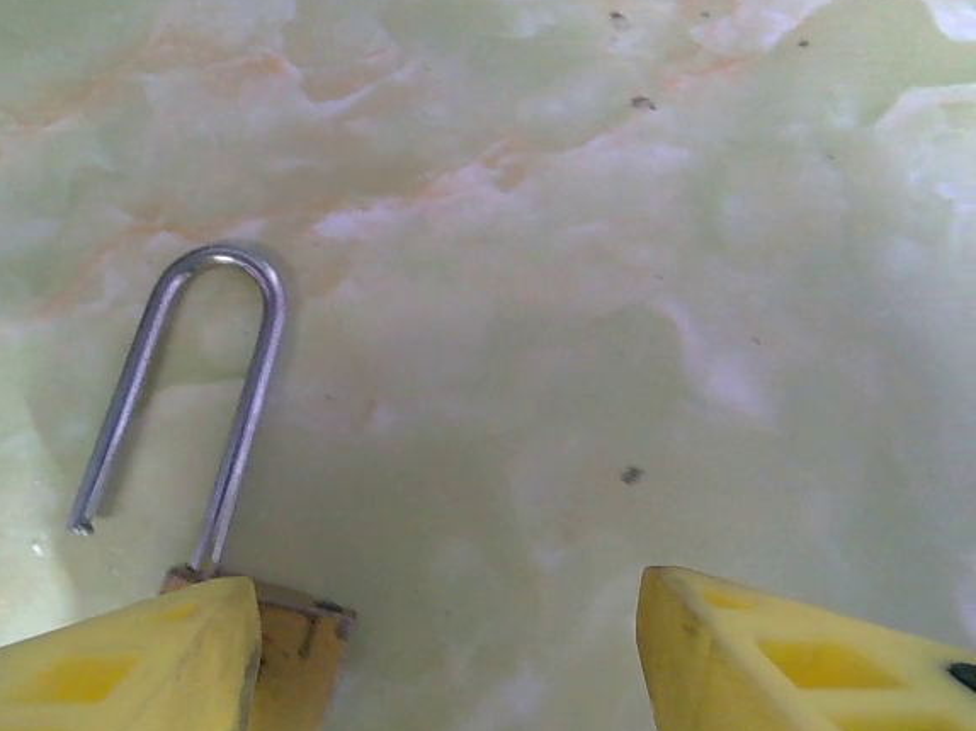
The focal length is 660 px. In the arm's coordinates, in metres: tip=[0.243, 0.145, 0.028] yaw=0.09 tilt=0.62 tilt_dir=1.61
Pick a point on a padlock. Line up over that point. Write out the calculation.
Padlock: at (298, 667)
Going straight down, the gripper lands at: (444, 582)
Error right in the picture ≈ -0.024 m
Error up in the picture ≈ -0.011 m
Picture right, in the arm's axes = (cos(yaw), sin(yaw)) = (cos(0.09), sin(0.09)) = (0.996, 0.090)
Picture up, in the arm's axes = (-sin(yaw), cos(yaw)) = (-0.090, 0.996)
Move = error right · picture right + error up · picture up = -0.024 · (0.996, 0.090) + (-0.011) · (-0.090, 0.996) = (-0.023, -0.013) m
New position = tip + move = (0.243, 0.145) + (-0.023, -0.013) = (0.220, 0.132) m
Length of the move = √((-0.023)² + (-0.013)²) = 0.026 m
Already lined up (within 0.02 m)? 0.026 ≥ 0.02, so no
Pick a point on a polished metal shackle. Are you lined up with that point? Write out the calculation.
Polished metal shackle: at (240, 439)
Going straight down, the gripper lands at: (444, 582)
Error right in the picture ≈ -0.035 m
Error up in the picture ≈ 0.025 m
Picture right, in the arm's axes = (cos(yaw), sin(yaw)) = (cos(0.09), sin(0.09)) = (0.996, 0.090)
Picture up, in the arm's axes = (-sin(yaw), cos(yaw)) = (-0.090, 0.996)
Move = error right · picture right + error up · picture up = -0.035 · (0.996, 0.090) + 0.025 · (-0.090, 0.996) = (-0.037, 0.022) m
New position = tip + move = (0.243, 0.145) + (-0.037, 0.022) = (0.206, 0.167) m
Length of the move = √((-0.037)² + 0.022²) = 0.043 m
Lined up (within 0.02 m)? 0.043 ≥ 0.02, so no
